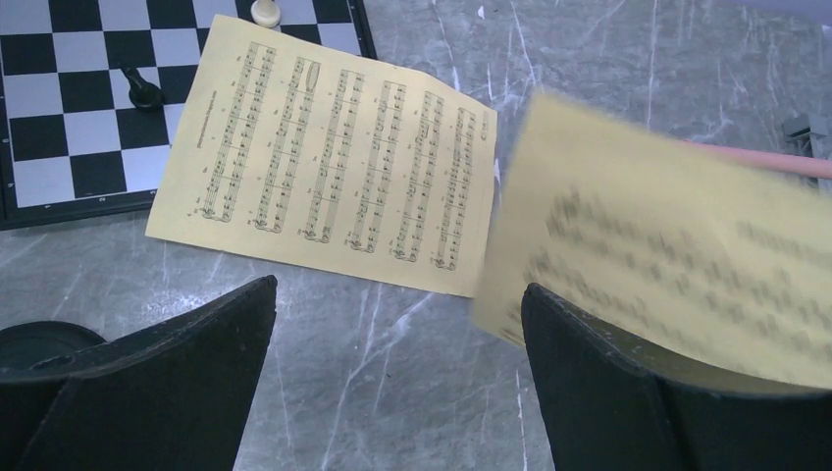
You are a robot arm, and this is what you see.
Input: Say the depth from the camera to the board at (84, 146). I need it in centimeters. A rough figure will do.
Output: 33cm
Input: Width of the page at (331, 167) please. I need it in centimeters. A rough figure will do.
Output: 21cm
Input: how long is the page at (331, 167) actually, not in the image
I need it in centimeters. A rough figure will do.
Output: 29cm
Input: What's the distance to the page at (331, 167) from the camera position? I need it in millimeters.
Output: 383mm
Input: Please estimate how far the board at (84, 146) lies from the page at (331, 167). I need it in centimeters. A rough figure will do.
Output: 19cm
